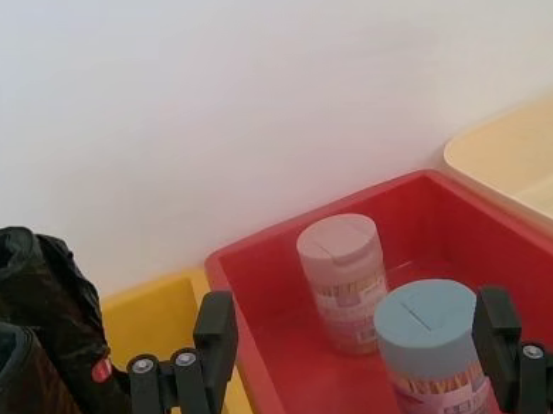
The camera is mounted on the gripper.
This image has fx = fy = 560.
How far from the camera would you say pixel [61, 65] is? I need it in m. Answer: 0.340 m
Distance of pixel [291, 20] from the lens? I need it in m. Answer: 0.377 m
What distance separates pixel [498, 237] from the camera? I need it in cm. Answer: 33.2 cm
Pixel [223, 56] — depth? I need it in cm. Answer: 36.9 cm
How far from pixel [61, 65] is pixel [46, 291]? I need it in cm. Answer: 15.3 cm
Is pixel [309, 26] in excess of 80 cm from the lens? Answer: no
